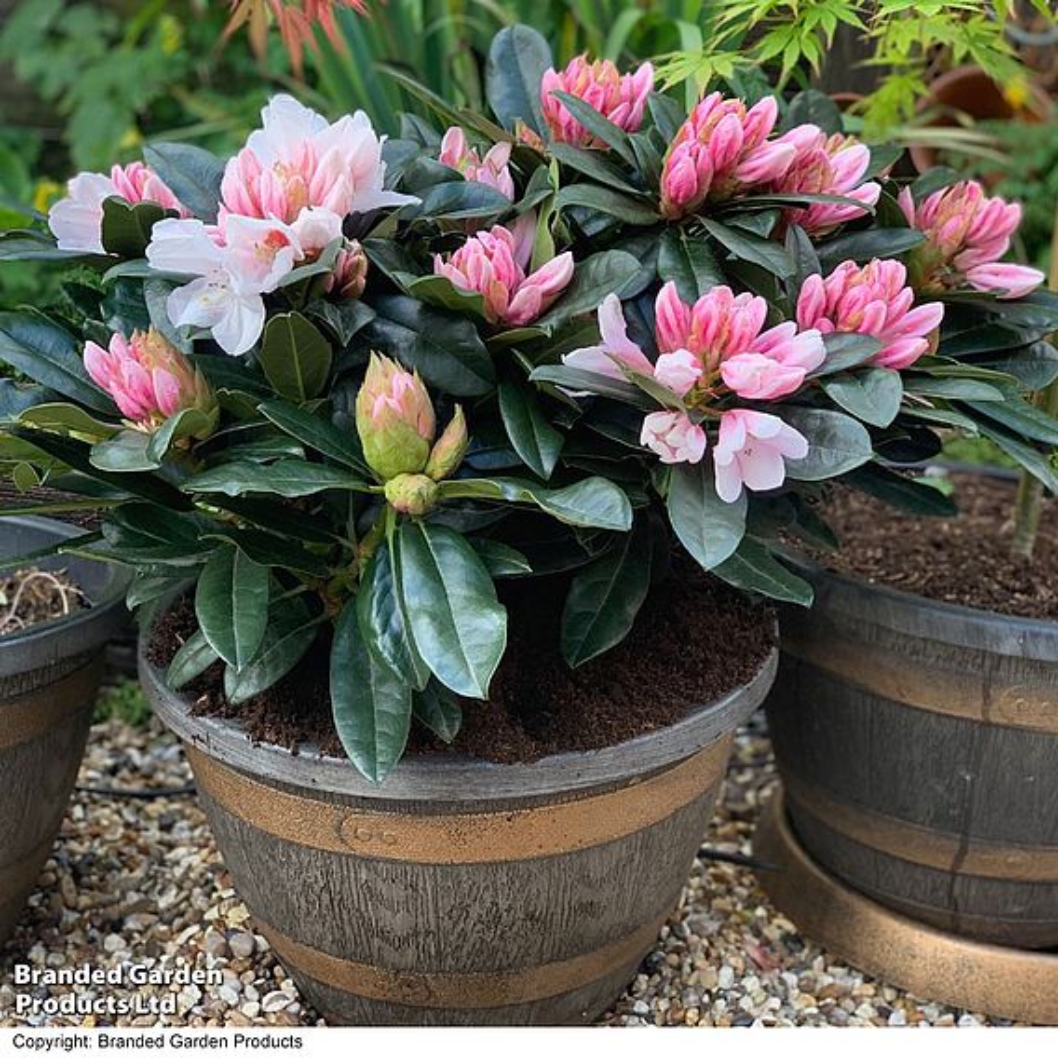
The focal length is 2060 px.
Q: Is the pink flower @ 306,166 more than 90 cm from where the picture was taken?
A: yep
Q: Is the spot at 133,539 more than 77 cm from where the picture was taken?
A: yep
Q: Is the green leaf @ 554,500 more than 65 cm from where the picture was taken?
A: yep
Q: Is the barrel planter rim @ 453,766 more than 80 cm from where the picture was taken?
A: yep
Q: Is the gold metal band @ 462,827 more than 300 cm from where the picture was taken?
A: nope
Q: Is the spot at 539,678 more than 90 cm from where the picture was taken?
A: yep
